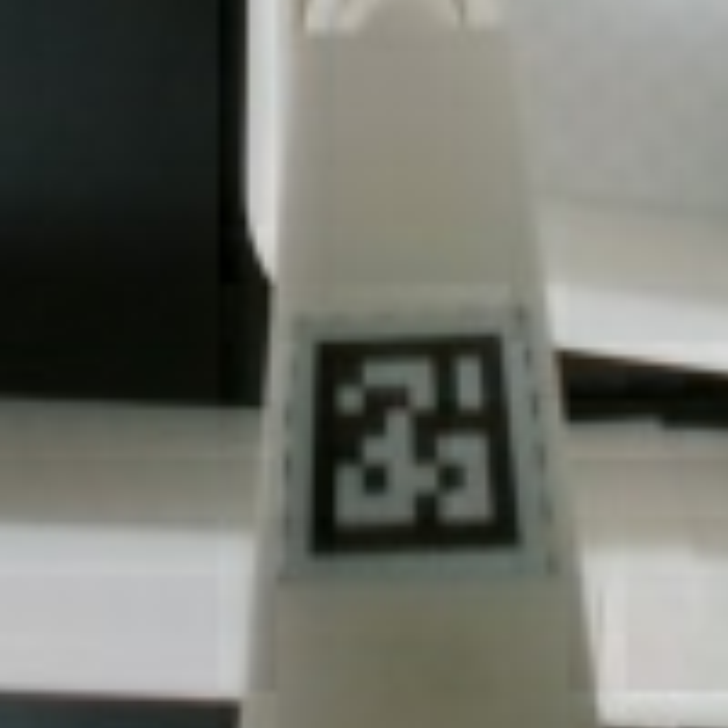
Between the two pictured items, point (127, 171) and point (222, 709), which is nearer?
point (127, 171)

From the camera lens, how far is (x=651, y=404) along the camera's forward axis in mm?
228

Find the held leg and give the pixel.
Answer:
[411, 549]

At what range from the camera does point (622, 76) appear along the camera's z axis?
0.689 ft

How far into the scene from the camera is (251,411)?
0.233 m

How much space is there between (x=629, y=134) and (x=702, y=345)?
0.098 ft

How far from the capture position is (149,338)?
0.231 meters

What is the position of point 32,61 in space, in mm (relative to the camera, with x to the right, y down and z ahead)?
(-63, -33, 218)

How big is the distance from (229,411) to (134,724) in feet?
0.163

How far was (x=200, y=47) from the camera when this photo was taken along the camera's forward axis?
0.709 ft

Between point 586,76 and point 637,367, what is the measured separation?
0.036 metres

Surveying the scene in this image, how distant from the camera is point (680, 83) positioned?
0.689ft

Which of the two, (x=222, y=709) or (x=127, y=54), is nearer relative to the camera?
(x=127, y=54)

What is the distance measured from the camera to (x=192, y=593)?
0.210m

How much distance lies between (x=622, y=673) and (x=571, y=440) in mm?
29

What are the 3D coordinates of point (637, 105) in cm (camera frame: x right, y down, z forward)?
(5.0, -2.7, 21.1)

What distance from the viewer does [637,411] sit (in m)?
0.229
